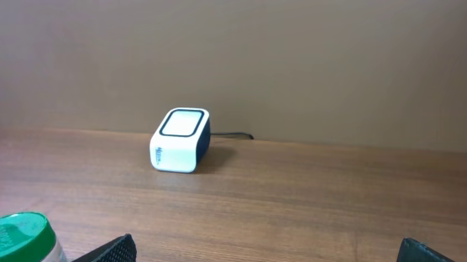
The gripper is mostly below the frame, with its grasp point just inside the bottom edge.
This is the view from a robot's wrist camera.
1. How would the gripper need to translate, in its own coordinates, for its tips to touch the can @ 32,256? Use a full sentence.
In the tool frame, the can @ 32,256 is offset from the fingertips by 20.6 cm to the left, 11.3 cm down and 10.4 cm forward.
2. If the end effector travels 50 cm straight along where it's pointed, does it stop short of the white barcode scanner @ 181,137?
nope
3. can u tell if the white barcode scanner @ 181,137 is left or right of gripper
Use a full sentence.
For alignment with the white barcode scanner @ 181,137, the direction of travel is left.
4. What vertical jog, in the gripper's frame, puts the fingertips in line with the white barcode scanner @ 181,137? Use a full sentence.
The up/down move of the end effector in its own frame that lines it up with the white barcode scanner @ 181,137 is 11.2 cm down.
